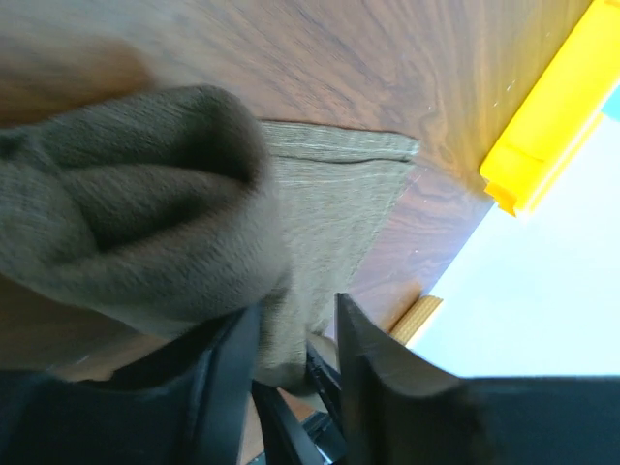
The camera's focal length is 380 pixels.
1. Is the cloth at pixel (140, 217) leftwards compared to the claw?
yes
